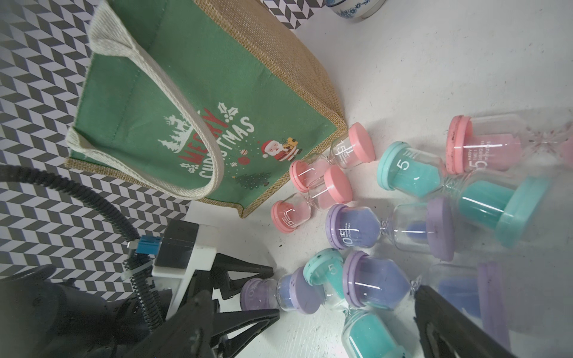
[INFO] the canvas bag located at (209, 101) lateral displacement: left: 9.9 centimetres
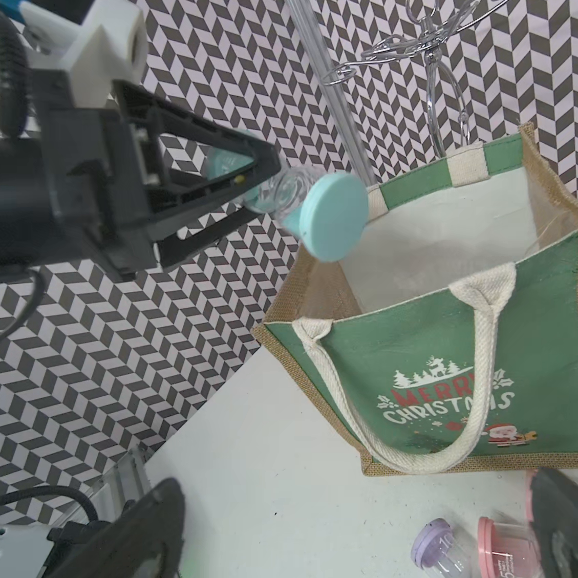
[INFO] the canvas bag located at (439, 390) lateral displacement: right: 7.9 centimetres
